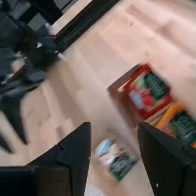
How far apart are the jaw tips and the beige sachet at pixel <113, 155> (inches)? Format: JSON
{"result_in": 8.4}

